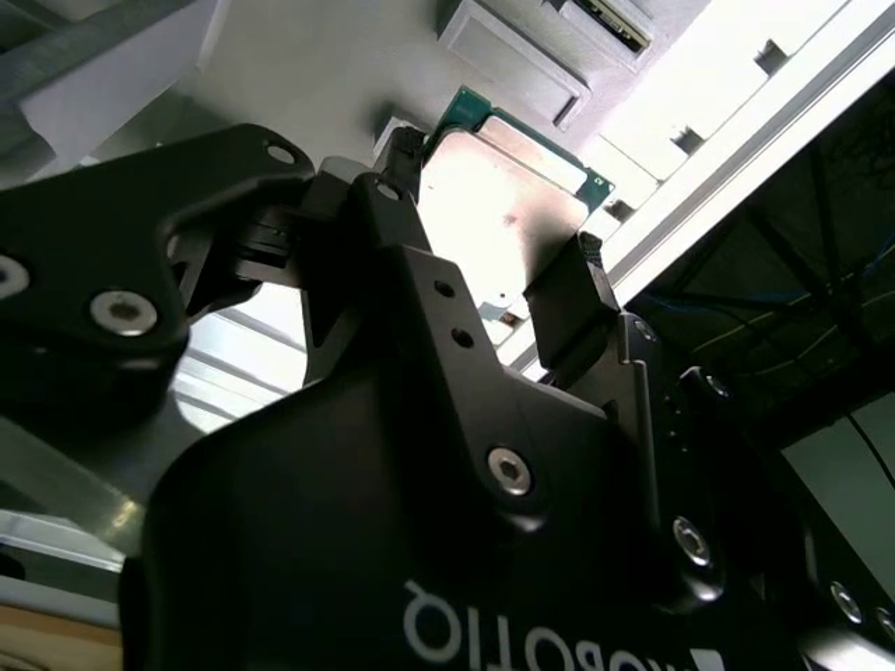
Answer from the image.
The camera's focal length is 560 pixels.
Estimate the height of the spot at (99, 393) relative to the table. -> Approx. 7.0 inches.
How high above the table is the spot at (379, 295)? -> Approx. 5.8 inches.
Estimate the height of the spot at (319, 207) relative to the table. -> Approx. 4.8 inches.
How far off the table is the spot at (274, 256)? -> Approx. 5.1 inches.
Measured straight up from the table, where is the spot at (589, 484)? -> Approx. 6.9 inches.
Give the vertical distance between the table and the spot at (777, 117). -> Approx. 0.0 inches.
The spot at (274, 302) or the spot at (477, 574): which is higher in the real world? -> The spot at (477, 574).
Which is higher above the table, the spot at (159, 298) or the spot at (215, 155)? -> The spot at (159, 298).
